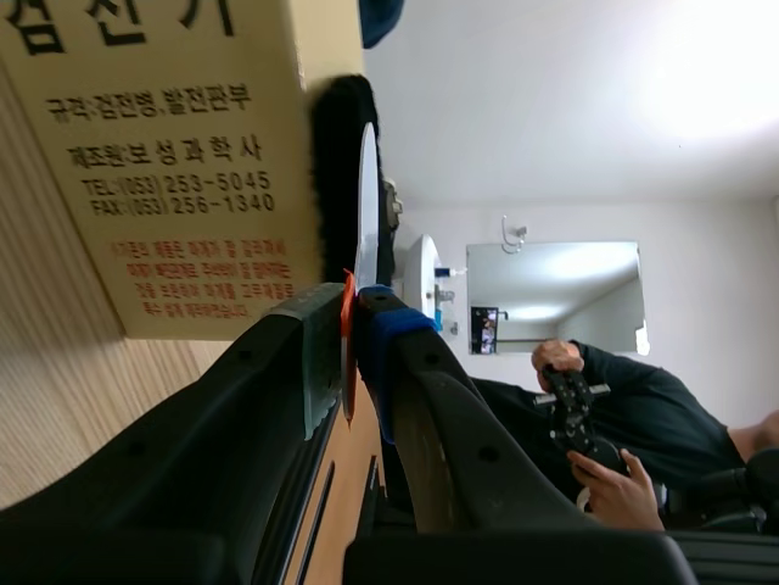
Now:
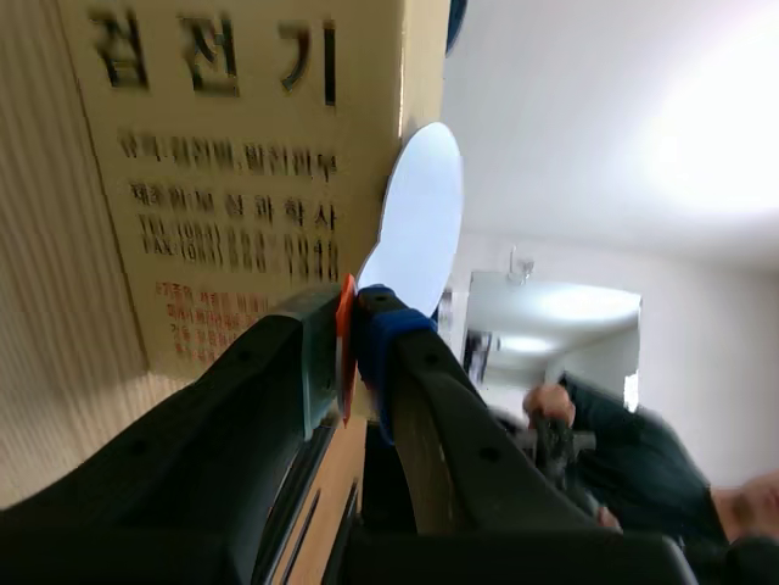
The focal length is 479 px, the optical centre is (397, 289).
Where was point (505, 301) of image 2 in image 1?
[505, 271]
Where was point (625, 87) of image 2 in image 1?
[588, 35]
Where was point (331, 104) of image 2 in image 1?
[231, 35]
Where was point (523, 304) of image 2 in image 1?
[523, 271]
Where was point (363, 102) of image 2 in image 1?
[258, 28]
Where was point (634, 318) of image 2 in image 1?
[634, 268]
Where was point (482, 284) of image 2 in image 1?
[479, 258]
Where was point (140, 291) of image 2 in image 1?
[101, 257]
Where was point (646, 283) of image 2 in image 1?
[642, 229]
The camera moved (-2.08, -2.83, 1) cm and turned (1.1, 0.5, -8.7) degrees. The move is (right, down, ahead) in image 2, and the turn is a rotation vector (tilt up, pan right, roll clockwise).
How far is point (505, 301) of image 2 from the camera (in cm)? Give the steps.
Match in image 1: (505, 271)
Lens distortion: small
With the camera's turn undone = (505, 271) rotated by (-1.1, -0.5, 8.7) degrees = (501, 296)
Disparity in y = 296 - 301 = -5 px, too small to triangulate
Estimated depth: about 263.6 cm
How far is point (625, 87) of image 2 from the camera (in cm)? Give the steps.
Match in image 1: (588, 35)
Lens distortion: small
With the camera's turn undone = (588, 35) rotated by (-1.1, -0.5, 8.7) degrees = (616, 78)
Disparity in x = 616 - 625 = -9 px, too small to triangulate
Estimated depth: about 136.5 cm
